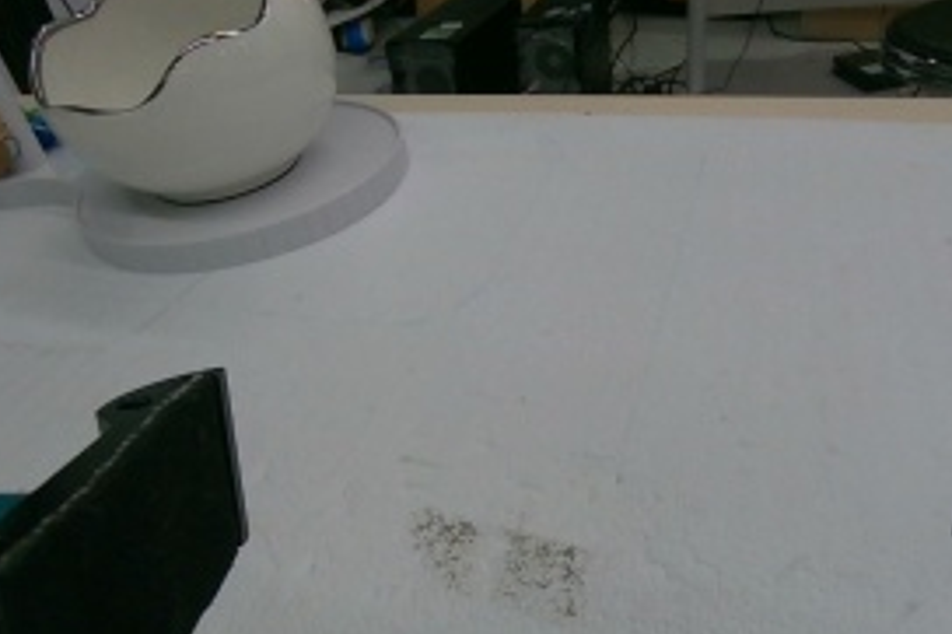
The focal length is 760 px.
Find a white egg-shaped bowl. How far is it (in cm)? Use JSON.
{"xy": [187, 82], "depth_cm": 30.3}
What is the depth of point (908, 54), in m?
0.991
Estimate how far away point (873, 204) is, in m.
0.314
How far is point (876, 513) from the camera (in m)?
0.199
